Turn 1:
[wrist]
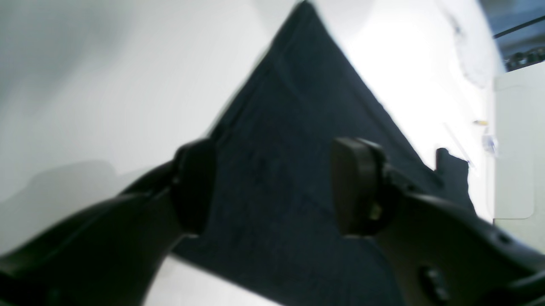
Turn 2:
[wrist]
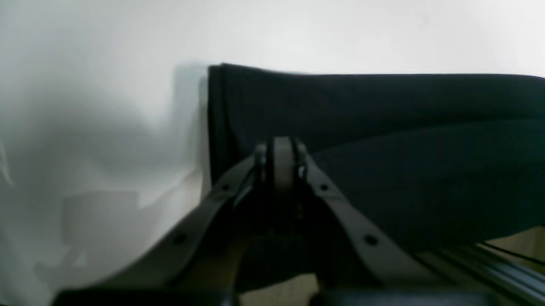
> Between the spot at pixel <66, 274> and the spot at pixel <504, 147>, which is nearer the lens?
The spot at pixel <66, 274>.
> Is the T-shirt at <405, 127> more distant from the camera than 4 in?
Yes.
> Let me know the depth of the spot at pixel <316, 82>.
About 7 in.
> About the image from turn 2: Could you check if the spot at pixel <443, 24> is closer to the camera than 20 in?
Yes.
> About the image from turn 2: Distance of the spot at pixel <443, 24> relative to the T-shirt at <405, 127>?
About 4 in.
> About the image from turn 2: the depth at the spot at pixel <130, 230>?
About 7 in.
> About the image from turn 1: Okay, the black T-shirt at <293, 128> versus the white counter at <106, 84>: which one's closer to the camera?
The white counter.
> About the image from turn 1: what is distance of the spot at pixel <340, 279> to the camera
About 11 in.
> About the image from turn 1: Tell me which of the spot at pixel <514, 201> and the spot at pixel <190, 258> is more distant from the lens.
The spot at pixel <514, 201>.
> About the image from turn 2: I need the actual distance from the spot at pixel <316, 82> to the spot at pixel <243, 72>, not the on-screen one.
About 2 in.
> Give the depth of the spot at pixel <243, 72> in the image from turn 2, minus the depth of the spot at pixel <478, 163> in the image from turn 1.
-17 in.
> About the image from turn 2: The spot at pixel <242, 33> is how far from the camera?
About 7 in.
